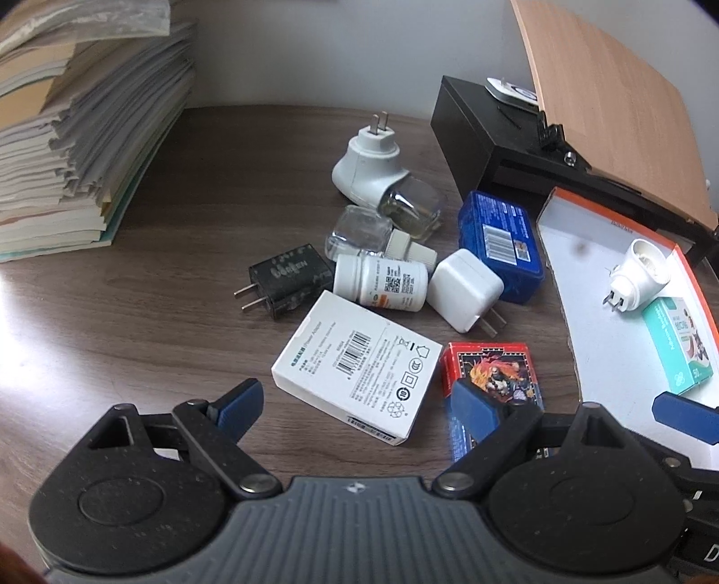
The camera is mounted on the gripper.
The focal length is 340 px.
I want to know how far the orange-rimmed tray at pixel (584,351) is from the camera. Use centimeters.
22.7 cm

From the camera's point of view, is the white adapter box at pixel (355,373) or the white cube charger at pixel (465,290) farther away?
the white cube charger

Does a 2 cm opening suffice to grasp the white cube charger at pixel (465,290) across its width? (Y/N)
N

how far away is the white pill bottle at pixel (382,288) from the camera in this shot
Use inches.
8.0 in

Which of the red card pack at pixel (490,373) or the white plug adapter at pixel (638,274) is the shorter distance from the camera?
the red card pack

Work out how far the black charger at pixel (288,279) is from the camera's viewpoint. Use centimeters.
20.4 cm

